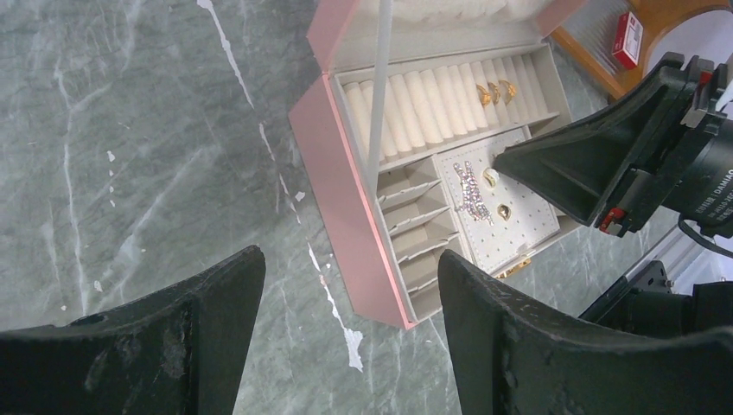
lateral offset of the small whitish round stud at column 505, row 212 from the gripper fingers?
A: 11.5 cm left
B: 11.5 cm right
B
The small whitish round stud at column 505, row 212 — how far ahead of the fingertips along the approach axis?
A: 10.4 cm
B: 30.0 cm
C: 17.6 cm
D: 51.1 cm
A
